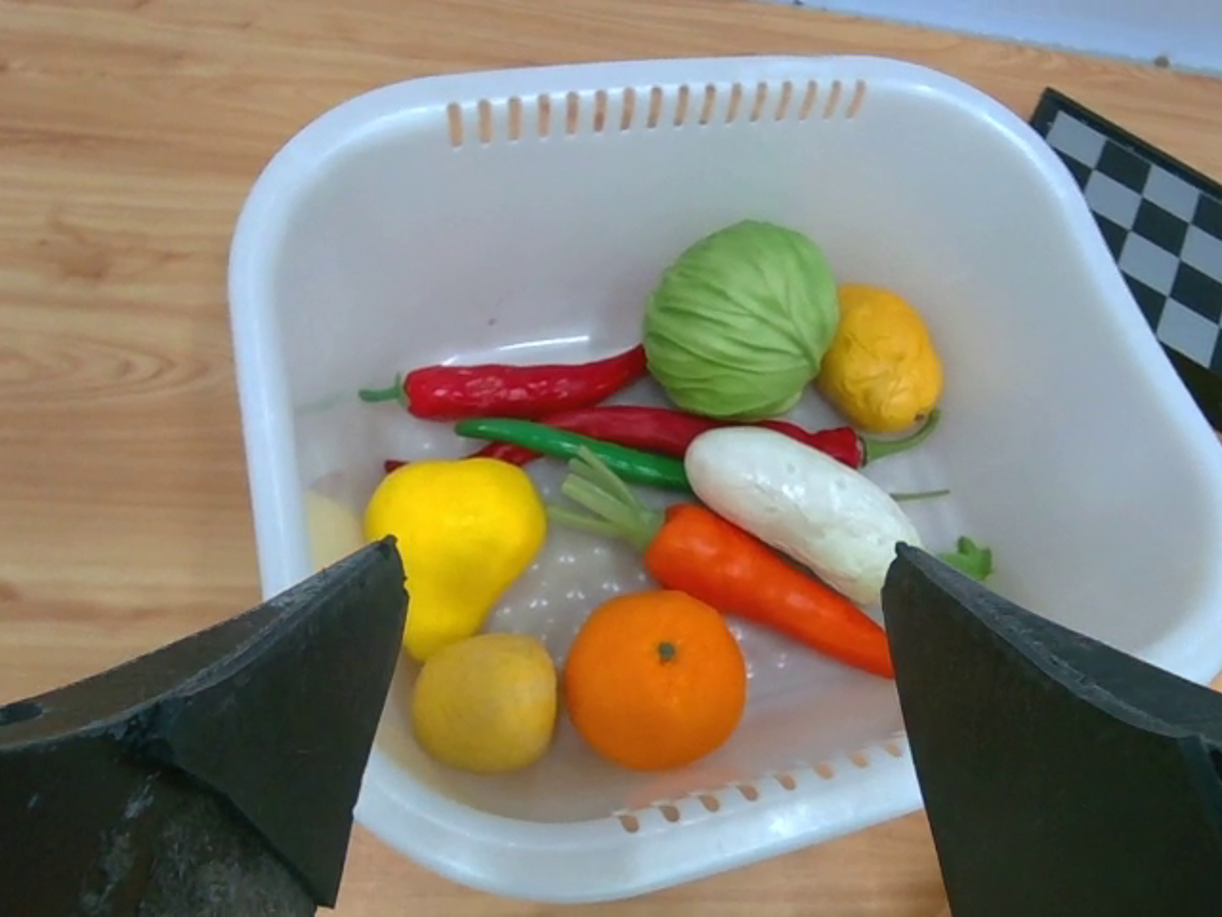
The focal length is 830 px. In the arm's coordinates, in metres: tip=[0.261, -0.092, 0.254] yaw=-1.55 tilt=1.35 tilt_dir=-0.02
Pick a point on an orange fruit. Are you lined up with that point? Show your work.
Orange fruit: at (657, 682)
Where the gripper would land if lowered vertically: (555, 736)
Gap right in the picture ≈ 0.034 m
Gap up in the picture ≈ 0.013 m
Picture right, in the arm's axes = (cos(yaw), sin(yaw)) = (cos(-1.55), sin(-1.55)) = (0.021, -1.000)
Picture up, in the arm's axes = (-sin(yaw), cos(yaw)) = (1.000, 0.021)
Move = gap right × picture right + gap up × picture up = 0.034 × (0.021, -1.000) + 0.013 × (1.000, 0.021) = (0.014, -0.034) m
New position = tip + move = (0.261, -0.092) + (0.014, -0.034) = (0.275, -0.126) m
Length of the move = √(0.014² + (-0.034)²) = 0.037 m
Lined up (within 0.02 m)? 0.037 ≥ 0.02, so no
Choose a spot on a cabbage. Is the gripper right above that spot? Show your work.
Cabbage: at (741, 319)
Where the gripper would land if lowered vertically: (555, 736)
Gap right in the picture ≈ 0.067 m
Gap up in the picture ≈ 0.168 m
Picture right, in the arm's axes = (cos(yaw), sin(yaw)) = (cos(-1.55), sin(-1.55)) = (0.021, -1.000)
Picture up, in the arm's axes = (-sin(yaw), cos(yaw)) = (1.000, 0.021)
Move = gap right × picture right + gap up × picture up = 0.067 × (0.021, -1.000) + 0.168 × (1.000, 0.021) = (0.169, -0.063) m
New position = tip + move = (0.261, -0.092) + (0.169, -0.063) = (0.430, -0.155) m
Length of the move = √(0.169² + (-0.063)²) = 0.180 m
Lined up (within 0.02 m)? 0.180 ≥ 0.02, so no
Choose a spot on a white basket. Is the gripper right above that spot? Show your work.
White basket: at (478, 209)
Where the gripper would land if lowered vertically: (555, 736)
Gap right in the picture ≈ -0.051 m
Gap up in the picture ≈ 0.203 m
Picture right, in the arm's axes = (cos(yaw), sin(yaw)) = (cos(-1.55), sin(-1.55)) = (0.021, -1.000)
Picture up, in the arm's axes = (-sin(yaw), cos(yaw)) = (1.000, 0.021)
Move = gap right × picture right + gap up × picture up = -0.051 × (0.021, -1.000) + 0.203 × (1.000, 0.021) = (0.202, 0.055) m
New position = tip + move = (0.261, -0.092) + (0.202, 0.055) = (0.463, -0.037) m
Length of the move = √(0.202² + 0.055²) = 0.209 m
Lined up (within 0.02 m)? 0.209 ≥ 0.02, so no
